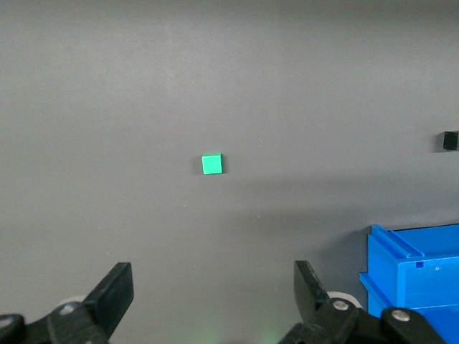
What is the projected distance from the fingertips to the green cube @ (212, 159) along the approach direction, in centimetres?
38.2 centimetres

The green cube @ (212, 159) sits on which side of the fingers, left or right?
Left

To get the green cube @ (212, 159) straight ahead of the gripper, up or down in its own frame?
Up

